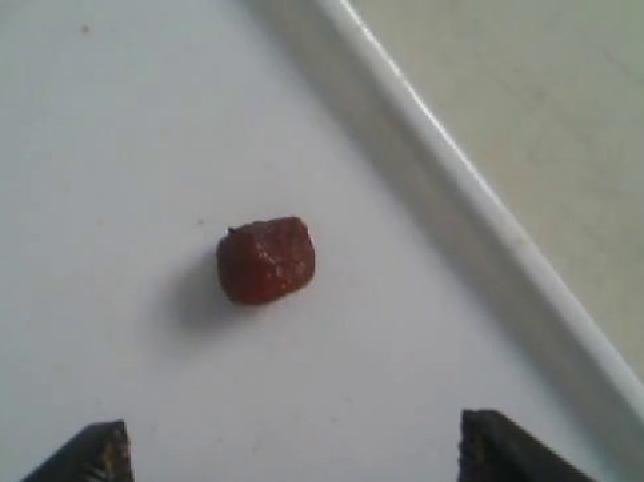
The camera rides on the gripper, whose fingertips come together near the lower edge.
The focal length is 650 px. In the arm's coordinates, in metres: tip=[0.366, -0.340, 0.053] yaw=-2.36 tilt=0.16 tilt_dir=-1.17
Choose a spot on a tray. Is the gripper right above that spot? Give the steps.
Tray: pixel (63, 152)
Spot straight below the gripper: (275, 354)
Error right in the picture ≈ -0.056 m
Error up in the picture ≈ 0.054 m
Picture right, in the arm's axes = (cos(yaw), sin(yaw)) = (cos(-2.36), sin(-2.36)) = (-0.710, -0.704)
Picture up, in the arm's axes = (-sin(yaw), cos(yaw)) = (0.704, -0.710)
Move = error right × picture right + error up × picture up = -0.056 × (-0.710, -0.704) + 0.054 × (0.704, -0.710) = (0.078, 0.001) m
Target = tip + move = (0.366, -0.340) + (0.078, 0.001) = (0.444, -0.339) m
Length of the move = √(0.078² + 0.001²) = 0.078 m
Lined up (within 0.02 m)? 0.078 ≥ 0.02, so no
